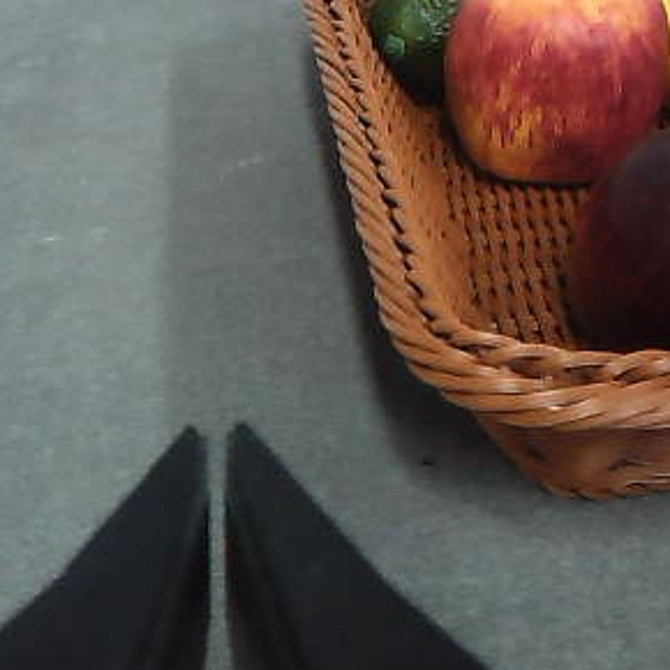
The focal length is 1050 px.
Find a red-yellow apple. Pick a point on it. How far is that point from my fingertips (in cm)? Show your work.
Where the fingertips would meet: at (226, 456), depth ≈ 12.3 cm
Red-yellow apple: at (557, 47), depth ≈ 31.1 cm
Forward = object depth - fingertip depth = 31.1 - 12.3 = 18.8 cm
Right of the fingertips ≈ 10.0 cm
Down from the fingertips ≈ -7.6 cm
Straight-line distance = √(forward² + right² + down²) = √(18.8² + 10.0² + (-7.6)²) = 22.6 cm
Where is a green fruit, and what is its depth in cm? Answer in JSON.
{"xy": [414, 12], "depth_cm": 37.9}
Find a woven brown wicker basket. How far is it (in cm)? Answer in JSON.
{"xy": [465, 248], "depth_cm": 32.3}
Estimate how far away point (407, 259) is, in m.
0.24
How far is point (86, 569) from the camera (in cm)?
8.9
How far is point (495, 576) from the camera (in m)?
0.24
